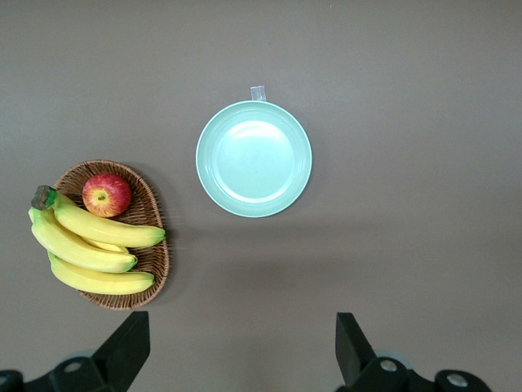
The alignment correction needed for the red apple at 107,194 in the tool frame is 25.3 cm left and 3.8 cm up.
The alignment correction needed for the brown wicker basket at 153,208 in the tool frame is 18.5 cm left and 1.1 cm up.
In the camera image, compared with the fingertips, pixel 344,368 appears lower.
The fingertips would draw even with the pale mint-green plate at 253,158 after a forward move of 40.1 cm.
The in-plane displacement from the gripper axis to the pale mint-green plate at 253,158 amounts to 0.8 cm left and 9.9 cm up.
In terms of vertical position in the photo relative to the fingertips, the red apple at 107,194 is further up.
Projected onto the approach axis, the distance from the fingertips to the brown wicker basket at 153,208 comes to 39.8 cm.
